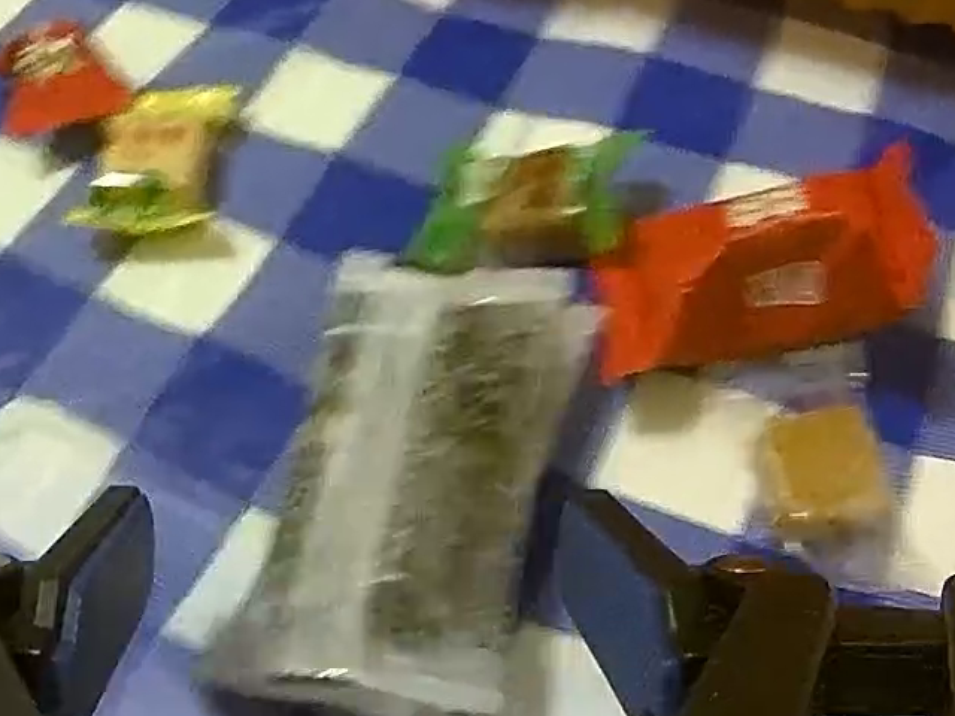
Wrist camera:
If I'm looking into the lens and want the yellow candy @ [160, 157] moved next to the green snack, do I move it to my right or left?

Left.

After mirroring the image left-to-right, would the red candy @ [55, 79] sit to the right or left of the red packet @ [769, 273]?

Right.

To push the green snack toward the yellow candy @ [160, 157], should I put my hand on the left or right side of the green snack, as seen from the camera?

Right.

In a mirrored copy of the camera image, which side of the red candy @ [55, 79] would the red packet @ [769, 273] appear on: left or right?

Left.

